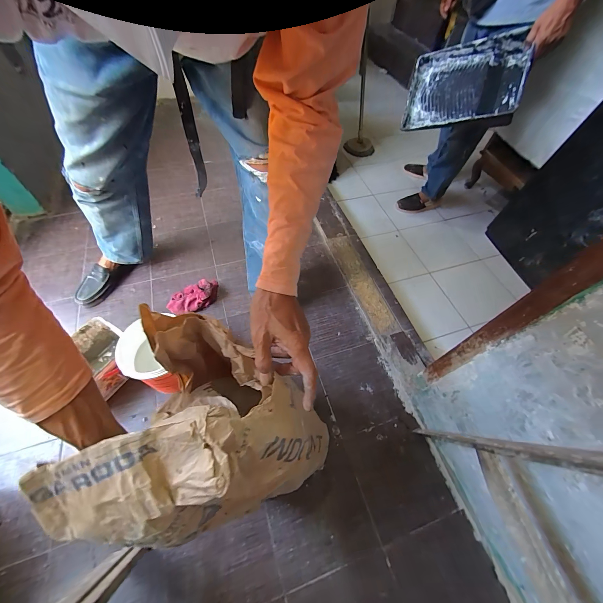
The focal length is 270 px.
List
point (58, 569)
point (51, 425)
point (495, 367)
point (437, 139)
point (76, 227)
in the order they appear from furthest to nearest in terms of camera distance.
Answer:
point (437, 139) > point (76, 227) > point (58, 569) > point (495, 367) > point (51, 425)

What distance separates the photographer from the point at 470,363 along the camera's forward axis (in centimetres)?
55.8

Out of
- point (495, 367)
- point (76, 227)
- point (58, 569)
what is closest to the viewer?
point (495, 367)

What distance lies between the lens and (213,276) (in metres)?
1.07

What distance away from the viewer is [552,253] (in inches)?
44.89

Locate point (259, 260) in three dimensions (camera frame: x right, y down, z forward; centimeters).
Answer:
(-12.4, -12.3, 78.9)

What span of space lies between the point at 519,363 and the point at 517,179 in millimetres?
1344

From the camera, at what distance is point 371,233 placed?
4.730 ft

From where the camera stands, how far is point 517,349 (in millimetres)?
454

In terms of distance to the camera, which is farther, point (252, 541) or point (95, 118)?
point (252, 541)

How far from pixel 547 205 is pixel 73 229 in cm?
209.6

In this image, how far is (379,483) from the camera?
0.72m

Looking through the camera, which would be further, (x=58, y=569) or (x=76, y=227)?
(x=76, y=227)

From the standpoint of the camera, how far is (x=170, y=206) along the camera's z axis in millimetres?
1285

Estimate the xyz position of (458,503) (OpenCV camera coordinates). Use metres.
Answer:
(0.418, 0.539, 0.715)

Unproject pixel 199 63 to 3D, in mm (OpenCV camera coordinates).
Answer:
(-183, -424, 476)

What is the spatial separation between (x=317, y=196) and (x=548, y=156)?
141.6cm

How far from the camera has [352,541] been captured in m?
0.66

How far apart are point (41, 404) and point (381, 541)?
0.78m

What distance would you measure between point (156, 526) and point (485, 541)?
782 millimetres

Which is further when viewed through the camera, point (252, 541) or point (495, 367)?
point (252, 541)

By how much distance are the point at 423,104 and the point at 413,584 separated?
1.46m

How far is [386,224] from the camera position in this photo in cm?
143.6
